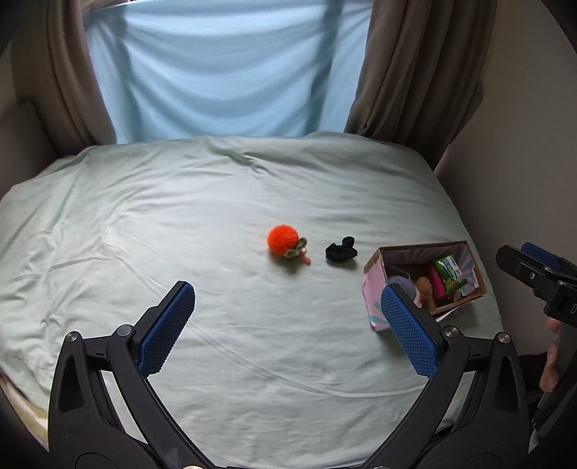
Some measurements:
Q1. The point at (343, 49) further away than the point at (166, 250)?
A1. Yes.

Q2. From the point at (221, 355), how far is the point at (437, 263)?
A2. Approx. 21.8 inches.

Q3. what depth is the point at (437, 263) at
A3. Approx. 18.8 inches.

Q4. How much distance lies between the point at (365, 117) and the point at (351, 187), point to point?
A4. Approx. 13.5 inches.

